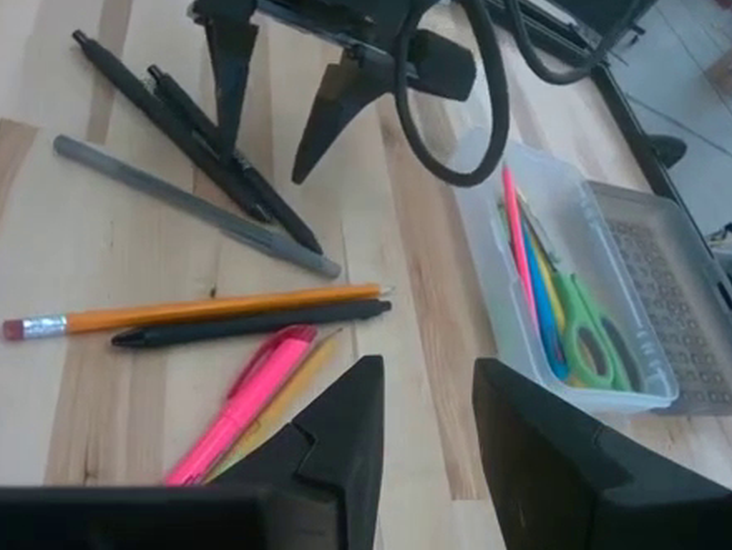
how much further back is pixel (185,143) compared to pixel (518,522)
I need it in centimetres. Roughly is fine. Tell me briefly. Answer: by 21 centimeters
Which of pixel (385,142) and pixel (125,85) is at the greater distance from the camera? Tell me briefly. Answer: The farther one is pixel (385,142).
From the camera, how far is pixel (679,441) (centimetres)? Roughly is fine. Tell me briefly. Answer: I'd estimate 39 centimeters.
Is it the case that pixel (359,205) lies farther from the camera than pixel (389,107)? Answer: nope
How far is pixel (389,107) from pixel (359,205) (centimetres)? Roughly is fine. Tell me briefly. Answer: roughly 12 centimeters
